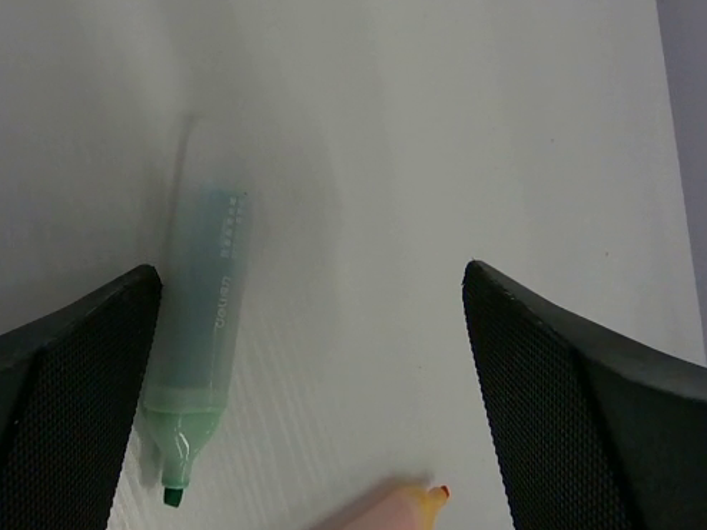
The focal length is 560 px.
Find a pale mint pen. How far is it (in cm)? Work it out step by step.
Pixel: (183, 398)
Endpoints: (167, 504), (227, 138)
Size in pixels = sqrt((227 - 167)^2 + (504 - 138)^2) = 371 px
Real size ≈ 10.1 cm
Distance from the camera = focal length * real size / size in pixels = 560 * 10.1 / 371 = 15.2 cm
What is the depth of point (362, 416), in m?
0.202
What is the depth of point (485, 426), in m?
0.259
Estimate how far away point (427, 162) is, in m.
0.234
